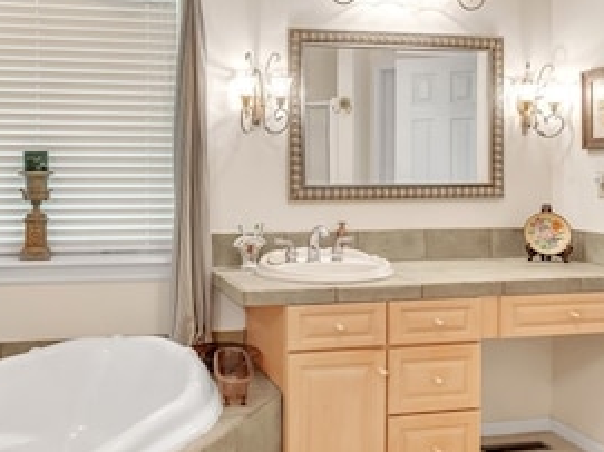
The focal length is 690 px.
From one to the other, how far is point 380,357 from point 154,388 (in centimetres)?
83

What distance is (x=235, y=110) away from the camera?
9.61 ft

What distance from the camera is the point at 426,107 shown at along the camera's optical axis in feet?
10.7

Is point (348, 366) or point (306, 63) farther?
point (306, 63)

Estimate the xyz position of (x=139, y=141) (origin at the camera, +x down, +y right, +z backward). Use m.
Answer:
(-0.36, -0.69, -2.84)

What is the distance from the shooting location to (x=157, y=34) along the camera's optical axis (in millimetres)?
2831

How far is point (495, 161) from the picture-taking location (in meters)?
3.37

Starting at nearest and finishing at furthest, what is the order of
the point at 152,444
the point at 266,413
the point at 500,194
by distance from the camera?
the point at 152,444
the point at 266,413
the point at 500,194

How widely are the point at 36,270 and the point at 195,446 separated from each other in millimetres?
1100

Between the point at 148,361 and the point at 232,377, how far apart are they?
0.37 m

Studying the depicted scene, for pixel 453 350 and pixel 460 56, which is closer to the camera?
pixel 453 350

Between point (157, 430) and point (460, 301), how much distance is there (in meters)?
1.28

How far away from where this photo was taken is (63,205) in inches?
109

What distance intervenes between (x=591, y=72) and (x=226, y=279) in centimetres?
185

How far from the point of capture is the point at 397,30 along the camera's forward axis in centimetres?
318

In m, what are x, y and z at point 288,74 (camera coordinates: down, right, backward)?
(-0.66, -0.07, -2.99)

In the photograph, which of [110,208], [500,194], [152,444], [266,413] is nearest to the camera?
[152,444]

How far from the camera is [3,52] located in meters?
2.64

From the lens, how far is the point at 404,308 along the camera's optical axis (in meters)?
2.62

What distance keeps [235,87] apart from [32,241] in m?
1.06

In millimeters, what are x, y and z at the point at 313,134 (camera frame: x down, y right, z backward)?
(-407, 37, -3071)

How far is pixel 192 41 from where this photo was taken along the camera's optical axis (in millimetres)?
2749

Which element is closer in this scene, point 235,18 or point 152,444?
point 152,444
